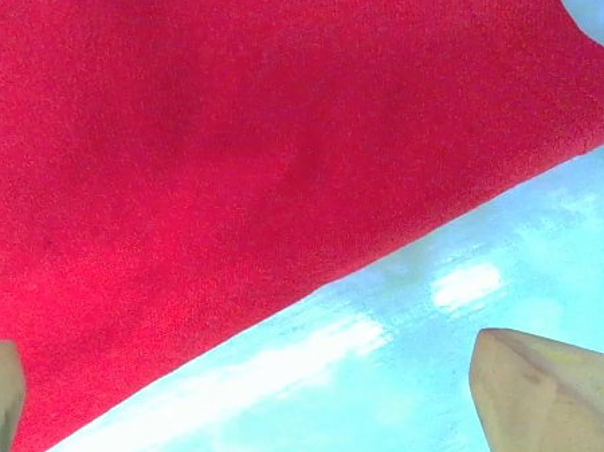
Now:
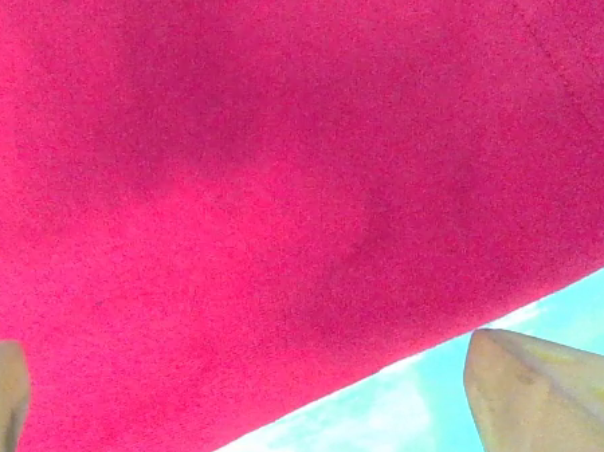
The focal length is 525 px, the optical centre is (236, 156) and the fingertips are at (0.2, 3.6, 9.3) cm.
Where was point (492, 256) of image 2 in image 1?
[410, 179]
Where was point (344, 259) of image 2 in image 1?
[279, 189]
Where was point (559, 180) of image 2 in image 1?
[471, 106]
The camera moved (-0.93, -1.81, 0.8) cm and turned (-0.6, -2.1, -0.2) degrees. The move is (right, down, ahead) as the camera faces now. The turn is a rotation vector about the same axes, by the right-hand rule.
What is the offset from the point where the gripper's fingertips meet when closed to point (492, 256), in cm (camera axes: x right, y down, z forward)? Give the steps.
Same point in image 1: (410, 179)
Lens distortion: small
Without the rotation = (410, 179) rotated by (0.6, 2.1, 0.2) degrees = (431, 174)
Disparity in y = 174 − 256 = -82 px
Pixels from centre = 174 − 156 = 18 px
Depth = (focal length × move down − pixels from centre × move ahead) / disparity = (525 × (-1.81) − 18 × 0.8) / (-82) = (-950.25 − 14.4) / (-82) = -964.65 / (-82) = 11.8 cm
Right of the camera = (x − centre x) × depth / focal length = (492 − 236) × 11.8 / 525 = 5.8 cm
Down from the camera = (y − centre y) × depth / focal length = (256 − 156) × 11.8 / 525 = 2.2 cm
From the fingertips = (right, down, depth) − fingertips = (5.8, 2.2, 11.8) − (0.2, 3.6, 9.3) = (5.6, -1.4, 2.5) cm
Between the fingers? no
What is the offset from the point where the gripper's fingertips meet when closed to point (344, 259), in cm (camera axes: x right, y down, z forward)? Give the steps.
Same point in image 1: (279, 189)
Lens distortion: small
Without the rotation = (279, 189) rotated by (0.6, 2.1, 0.2) degrees = (298, 184)
Disparity in y = 184 − 259 = -75 px
Pixels from centre = 184 − 156 = 28 px
Depth = (focal length × move down − pixels from centre × move ahead) / disparity = (525 × (-1.81) − 28 × 0.8) / (-75) = (-950.25 − 22.4) / (-75) = -972.65 / (-75) = 13.0 cm
Right of the camera = (x − centre x) × depth / focal length = (344 − 236) × 13.0 / 525 = 2.7 cm
Down from the camera = (y − centre y) × depth / focal length = (259 − 156) × 13.0 / 525 = 2.6 cm
From the fingertips = (right, down, depth) − fingertips = (2.7, 2.6, 13.0) − (0.2, 3.6, 9.3) = (2.5, -1.0, 3.7) cm
Between the fingers? no
